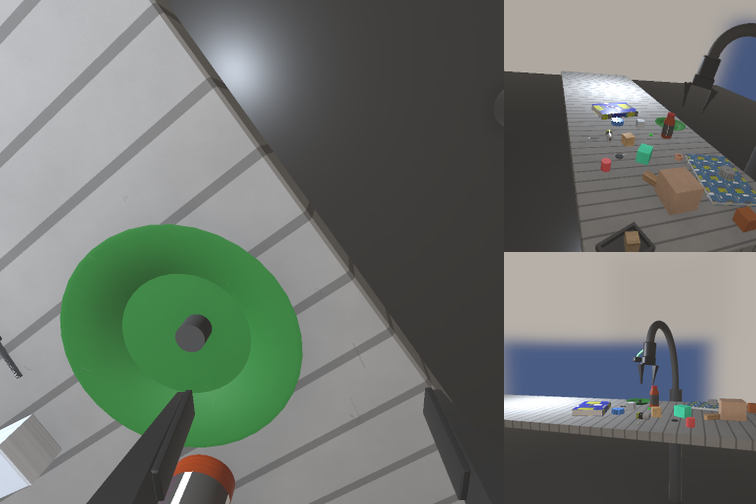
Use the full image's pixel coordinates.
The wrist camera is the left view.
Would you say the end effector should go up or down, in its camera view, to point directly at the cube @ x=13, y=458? I'd say down.
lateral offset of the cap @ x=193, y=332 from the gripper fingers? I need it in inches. Maybe 2.5 inches to the left.
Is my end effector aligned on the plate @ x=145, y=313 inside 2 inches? no
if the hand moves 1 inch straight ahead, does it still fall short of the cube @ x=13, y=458 yes
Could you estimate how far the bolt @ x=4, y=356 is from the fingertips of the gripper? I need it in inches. It's 8.8 inches.
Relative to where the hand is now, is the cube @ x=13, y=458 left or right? That's left.
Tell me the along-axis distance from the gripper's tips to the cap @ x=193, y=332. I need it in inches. Roughly 3.2 inches.
